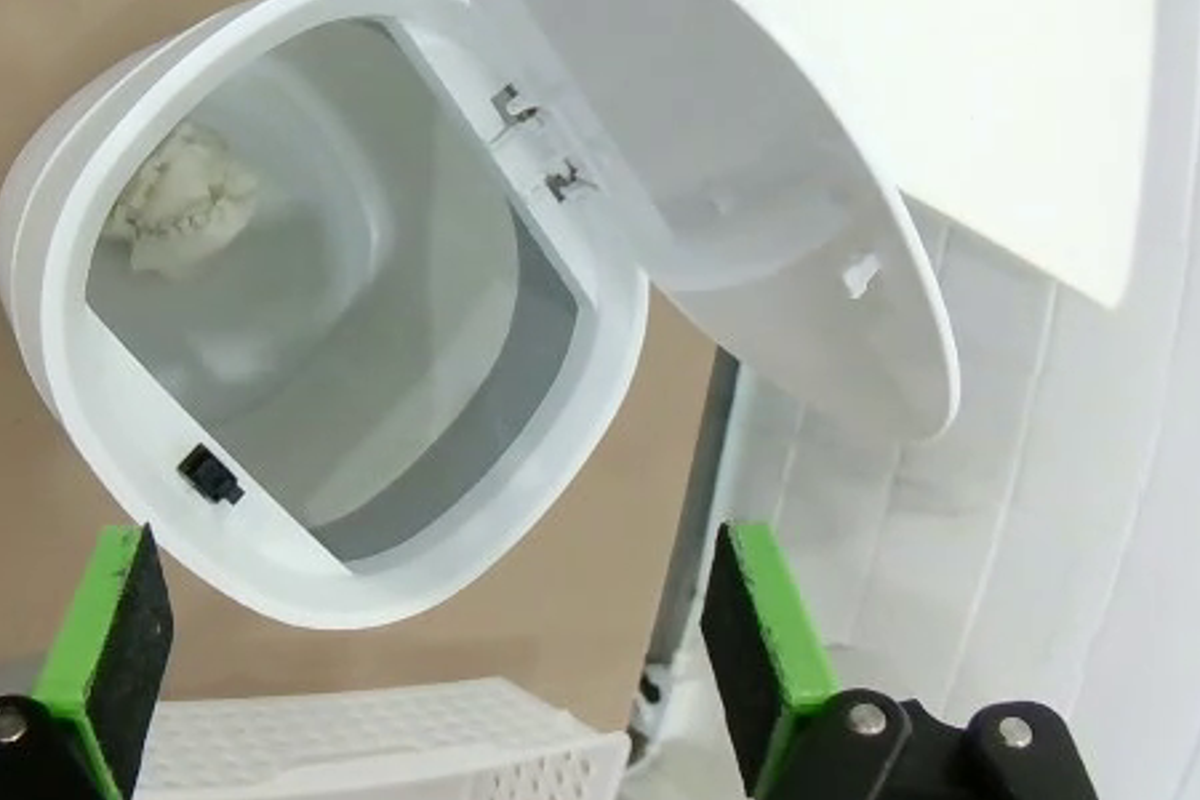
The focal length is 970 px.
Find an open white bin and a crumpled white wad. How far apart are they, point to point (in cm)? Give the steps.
Open white bin: at (313, 342), depth ≈ 33.8 cm
Crumpled white wad: at (198, 204), depth ≈ 30.9 cm
Gap in the image plane ≈ 5.8 cm
Depth gap = 33.8 - 30.9 = 2.9 cm
Straight-line distance = √(gap in the image plane² + depth gap²) = √(5.8² + 2.9²) = 6.5 cm
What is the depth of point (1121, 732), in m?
0.97
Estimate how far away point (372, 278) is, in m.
0.34
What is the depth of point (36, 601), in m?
0.29
